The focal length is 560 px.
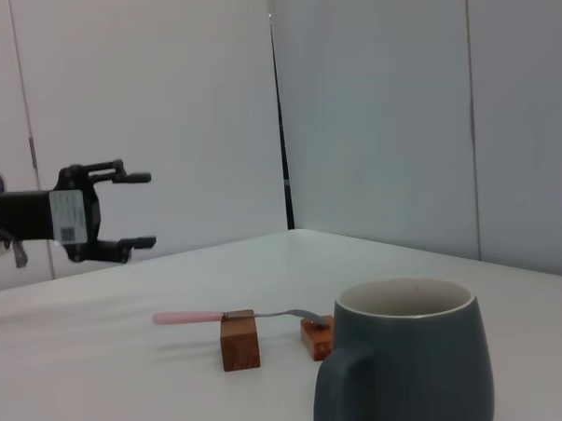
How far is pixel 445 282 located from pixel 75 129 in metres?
0.665

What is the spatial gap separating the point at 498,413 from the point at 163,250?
666 millimetres

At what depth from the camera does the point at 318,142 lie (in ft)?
3.136

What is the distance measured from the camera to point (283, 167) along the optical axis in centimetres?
104.1

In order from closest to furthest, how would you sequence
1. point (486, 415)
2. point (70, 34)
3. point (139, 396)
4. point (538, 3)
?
point (486, 415)
point (139, 396)
point (538, 3)
point (70, 34)

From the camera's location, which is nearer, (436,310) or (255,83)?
(436,310)

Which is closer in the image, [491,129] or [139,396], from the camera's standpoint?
[139,396]

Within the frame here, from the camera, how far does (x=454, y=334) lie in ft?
0.952

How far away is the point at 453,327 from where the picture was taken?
290 millimetres

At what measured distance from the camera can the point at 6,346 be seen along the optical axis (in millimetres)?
563

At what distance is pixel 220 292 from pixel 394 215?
304 mm

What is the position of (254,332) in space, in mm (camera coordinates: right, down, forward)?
(-21, 98, 450)

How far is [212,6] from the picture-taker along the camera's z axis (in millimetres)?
931

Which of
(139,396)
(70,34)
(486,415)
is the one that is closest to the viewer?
(486,415)

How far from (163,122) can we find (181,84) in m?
0.069

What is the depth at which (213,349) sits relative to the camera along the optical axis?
0.505 m

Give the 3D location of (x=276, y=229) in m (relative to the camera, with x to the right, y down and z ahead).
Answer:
(-0.009, 0.035, 1.039)

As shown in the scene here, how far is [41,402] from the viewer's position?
1.416 ft

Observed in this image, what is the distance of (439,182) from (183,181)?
0.417 meters

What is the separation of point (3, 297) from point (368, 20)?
625 mm

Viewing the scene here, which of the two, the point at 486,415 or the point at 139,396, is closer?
the point at 486,415

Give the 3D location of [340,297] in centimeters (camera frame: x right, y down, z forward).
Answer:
(3.5, 5.1, 33.2)

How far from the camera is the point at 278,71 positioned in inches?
39.70
